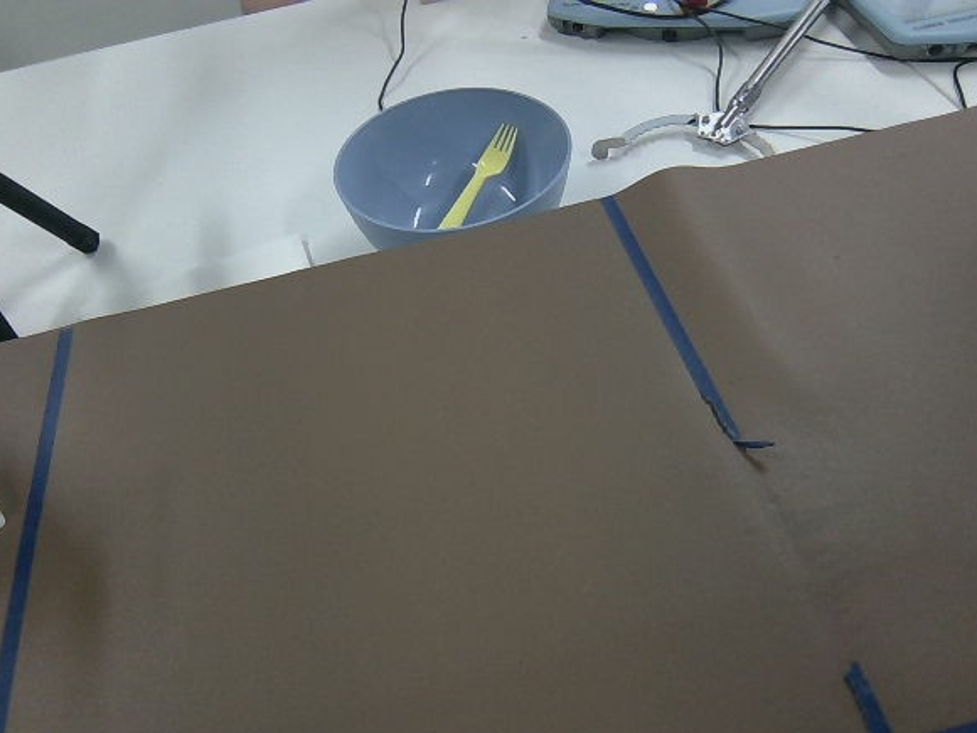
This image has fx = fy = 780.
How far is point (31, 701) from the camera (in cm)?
38.9
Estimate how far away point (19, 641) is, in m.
0.41
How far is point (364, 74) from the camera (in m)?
0.92
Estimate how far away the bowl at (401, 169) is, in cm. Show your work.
Actual size ≈ 19.4 cm
Edge pixels: (338, 189), (568, 132)
Size in the image = √((568 − 338)² + (189 − 132)²) = 237 px
Distance = focal length × actual size / size in the image = 780 × 19.4 / 237 = 63.8 cm
